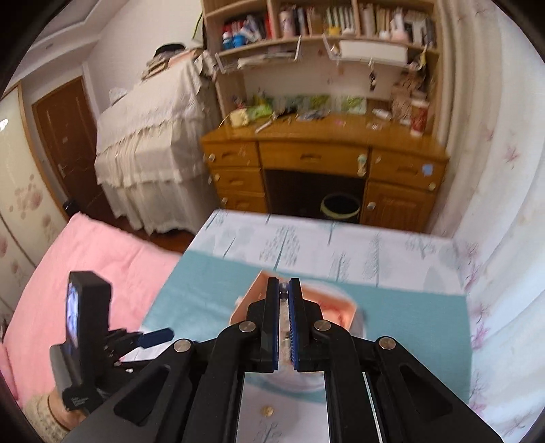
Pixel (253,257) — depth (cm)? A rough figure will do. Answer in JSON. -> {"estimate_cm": 48}
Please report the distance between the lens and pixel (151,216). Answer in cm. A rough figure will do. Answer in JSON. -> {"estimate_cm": 143}
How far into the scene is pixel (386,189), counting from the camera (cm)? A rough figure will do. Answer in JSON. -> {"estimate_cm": 83}
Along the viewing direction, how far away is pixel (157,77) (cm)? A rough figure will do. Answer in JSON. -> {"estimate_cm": 88}
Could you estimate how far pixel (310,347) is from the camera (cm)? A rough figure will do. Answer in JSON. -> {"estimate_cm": 7}
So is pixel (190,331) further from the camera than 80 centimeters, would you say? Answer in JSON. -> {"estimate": false}
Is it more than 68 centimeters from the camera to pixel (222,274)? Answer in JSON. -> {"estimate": false}
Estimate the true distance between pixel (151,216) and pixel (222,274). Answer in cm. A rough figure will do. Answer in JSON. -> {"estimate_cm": 135}
